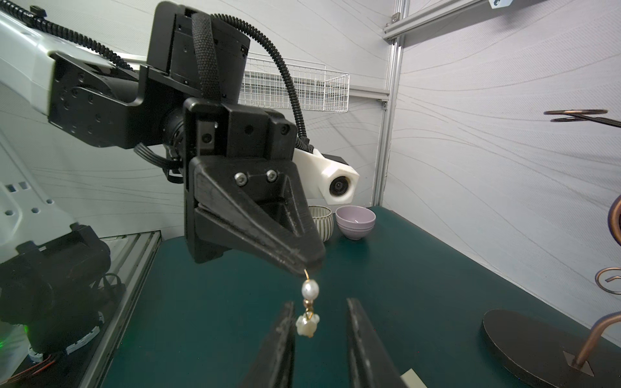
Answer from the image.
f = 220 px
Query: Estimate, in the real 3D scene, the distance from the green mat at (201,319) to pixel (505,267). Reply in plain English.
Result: Straight-line distance, the green mat at (201,319) to pixel (505,267): 0.647 m.
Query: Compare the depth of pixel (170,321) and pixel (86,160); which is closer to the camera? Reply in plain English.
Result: Comparing how far pixel (170,321) and pixel (86,160) are from the camera, the nearer is pixel (170,321).
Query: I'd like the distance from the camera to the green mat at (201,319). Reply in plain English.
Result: The camera sees the green mat at (201,319) at a depth of 0.358 m.
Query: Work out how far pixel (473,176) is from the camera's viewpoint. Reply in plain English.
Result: The distance from the camera to pixel (473,176) is 0.555 m.
